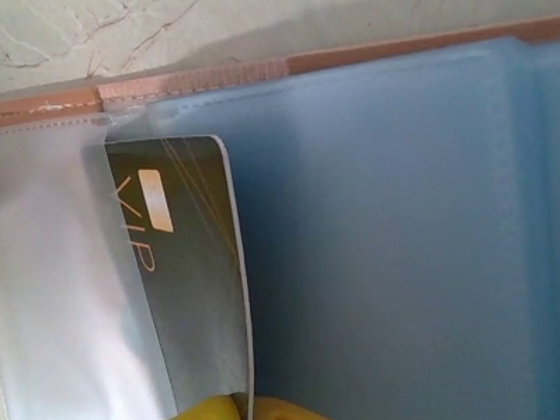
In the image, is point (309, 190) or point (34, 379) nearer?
point (309, 190)

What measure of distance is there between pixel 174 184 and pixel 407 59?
4.2cm

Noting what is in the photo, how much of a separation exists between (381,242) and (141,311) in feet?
0.182

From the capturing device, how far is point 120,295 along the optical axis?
0.380 feet

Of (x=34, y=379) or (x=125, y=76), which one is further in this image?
(x=34, y=379)

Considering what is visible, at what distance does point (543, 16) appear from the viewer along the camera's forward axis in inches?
2.81

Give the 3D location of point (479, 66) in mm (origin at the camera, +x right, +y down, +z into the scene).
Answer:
(25, -18, 73)

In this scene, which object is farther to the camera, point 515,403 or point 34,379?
point 34,379

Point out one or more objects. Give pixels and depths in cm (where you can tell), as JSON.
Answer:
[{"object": "clear sleeve", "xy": [48, 305]}, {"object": "dark VIP card", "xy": [181, 263], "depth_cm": 9.8}]

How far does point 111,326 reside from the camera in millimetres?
119

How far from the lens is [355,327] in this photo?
9.2cm

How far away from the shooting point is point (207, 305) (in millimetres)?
96

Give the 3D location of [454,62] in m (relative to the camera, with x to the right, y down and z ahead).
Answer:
(0.023, -0.019, 0.075)

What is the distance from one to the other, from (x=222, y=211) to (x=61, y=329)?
0.066m

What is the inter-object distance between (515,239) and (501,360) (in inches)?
0.74

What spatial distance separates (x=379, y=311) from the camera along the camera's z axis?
89mm

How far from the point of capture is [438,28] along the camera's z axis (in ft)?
0.254

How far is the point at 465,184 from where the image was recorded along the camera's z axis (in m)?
0.077
